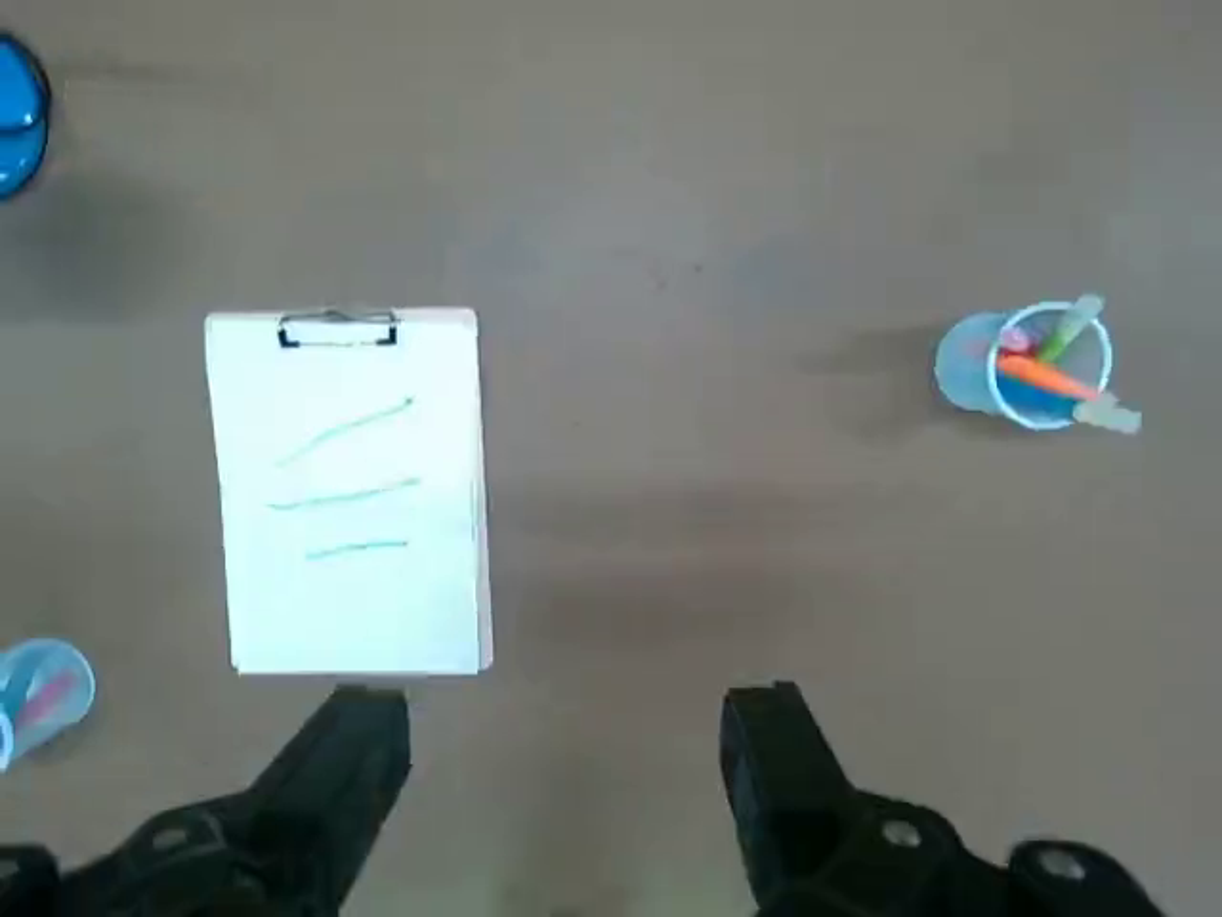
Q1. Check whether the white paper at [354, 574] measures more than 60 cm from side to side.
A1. nope

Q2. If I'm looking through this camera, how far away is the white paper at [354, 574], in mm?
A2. 630 mm

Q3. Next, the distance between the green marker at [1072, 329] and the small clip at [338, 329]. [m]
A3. 0.552 m

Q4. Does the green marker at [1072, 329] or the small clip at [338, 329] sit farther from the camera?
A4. the small clip

